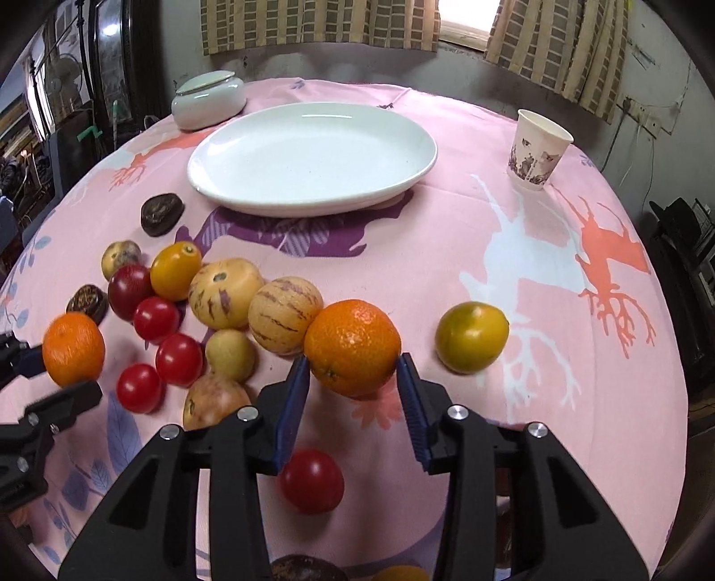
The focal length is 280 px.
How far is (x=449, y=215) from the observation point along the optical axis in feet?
0.736

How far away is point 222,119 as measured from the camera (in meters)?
0.354

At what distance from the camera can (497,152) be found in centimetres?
30.4

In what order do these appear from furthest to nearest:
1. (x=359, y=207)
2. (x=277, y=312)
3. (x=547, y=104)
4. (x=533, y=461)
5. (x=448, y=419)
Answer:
1. (x=547, y=104)
2. (x=359, y=207)
3. (x=277, y=312)
4. (x=448, y=419)
5. (x=533, y=461)

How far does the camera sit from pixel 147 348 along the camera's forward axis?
14.4 centimetres

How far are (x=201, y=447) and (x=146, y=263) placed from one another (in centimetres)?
19.2

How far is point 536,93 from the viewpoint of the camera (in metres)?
0.590

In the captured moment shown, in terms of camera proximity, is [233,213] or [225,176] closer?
[233,213]

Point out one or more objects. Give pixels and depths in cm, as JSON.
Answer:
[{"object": "striped melon", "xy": [284, 315], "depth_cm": 12.6}]

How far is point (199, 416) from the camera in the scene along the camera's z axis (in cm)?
10.0

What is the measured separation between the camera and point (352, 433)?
12.7cm

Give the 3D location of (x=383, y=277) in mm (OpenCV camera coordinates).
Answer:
(20, -9, 183)

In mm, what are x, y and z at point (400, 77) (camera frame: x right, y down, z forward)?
(163, -754, 741)

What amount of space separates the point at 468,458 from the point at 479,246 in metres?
0.181

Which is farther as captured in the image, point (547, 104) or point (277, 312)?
point (547, 104)

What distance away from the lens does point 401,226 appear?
0.212m

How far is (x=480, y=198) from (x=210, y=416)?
278mm

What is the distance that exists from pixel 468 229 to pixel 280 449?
8.34 inches
